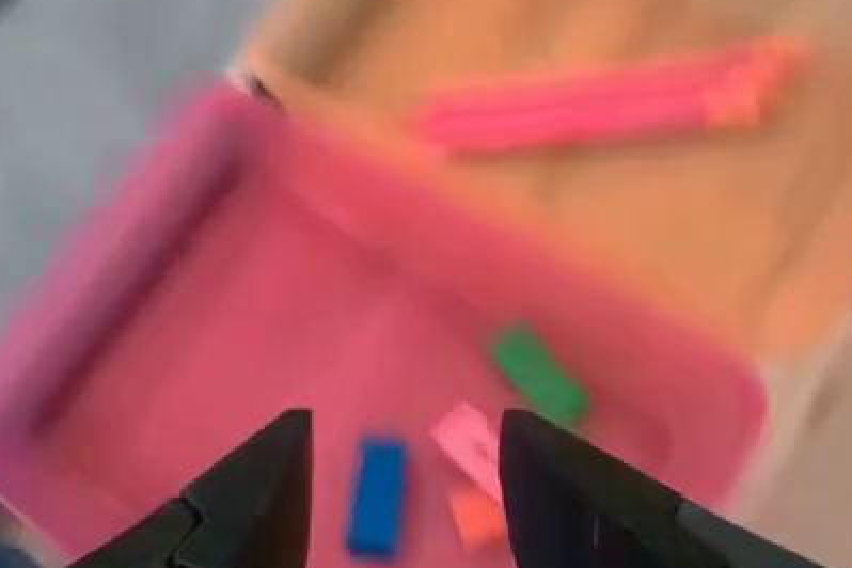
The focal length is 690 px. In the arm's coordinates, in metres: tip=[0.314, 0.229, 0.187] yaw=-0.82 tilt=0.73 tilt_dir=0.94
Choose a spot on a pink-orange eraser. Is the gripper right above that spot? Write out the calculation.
Pink-orange eraser: pixel (481, 519)
Going straight down, the gripper lands at: (459, 533)
Gap right in the image ≈ 0.009 m
Gap up in the image ≈ 0.005 m
Image right, in the arm's axes = (cos(yaw), sin(yaw)) = (cos(-0.82), sin(-0.82)) = (0.682, -0.731)
Image up, in the arm's axes = (-sin(yaw), cos(yaw)) = (0.731, 0.682)
Move = gap right × image right + gap up × image up = 0.009 × (0.682, -0.731) + 0.005 × (0.731, 0.682) = (0.010, -0.003) m
Target = tip + move = (0.314, 0.229) + (0.010, -0.003) = (0.324, 0.226) m
Distance to move = √(0.010² + (-0.003)²) = 0.010 m
Lined up (within 0.02 m)? 0.010 < 0.02, so yes
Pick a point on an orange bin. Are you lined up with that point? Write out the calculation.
Orange bin: pixel (737, 223)
Going straight down, the gripper lands at: (459, 533)
Gap right in the image ≈ 0.129 m
Gap up in the image ≈ 0.130 m
Image right, in the arm's axes = (cos(yaw), sin(yaw)) = (cos(-0.82), sin(-0.82)) = (0.682, -0.731)
Image up, in the arm's axes = (-sin(yaw), cos(yaw)) = (0.731, 0.682)
Move = gap right × image right + gap up × image up = 0.129 × (0.682, -0.731) + 0.130 × (0.731, 0.682) = (0.183, -0.006) m
Target = tip + move = (0.314, 0.229) + (0.183, -0.006) = (0.497, 0.223) m
Distance to move = √(0.183² + (-0.006)²) = 0.183 m
Lined up (within 0.02 m)? 0.183 ≥ 0.02, so no
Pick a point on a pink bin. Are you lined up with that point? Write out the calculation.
Pink bin: pixel (276, 282)
Going straight down, the gripper lands at: (459, 533)
Gap right in the image ≈ -0.080 m
Gap up in the image ≈ 0.116 m
Image right, in the arm's axes = (cos(yaw), sin(yaw)) = (cos(-0.82), sin(-0.82)) = (0.682, -0.731)
Image up, in the arm's axes = (-sin(yaw), cos(yaw)) = (0.731, 0.682)
Move = gap right × image right + gap up × image up = -0.080 × (0.682, -0.731) + 0.116 × (0.731, 0.682) = (0.030, 0.138) m
Target = tip + move = (0.314, 0.229) + (0.030, 0.138) = (0.344, 0.367) m
Distance to move = √(0.030² + 0.138²) = 0.141 m
Lined up (within 0.02 m)? 0.141 ≥ 0.02, so no
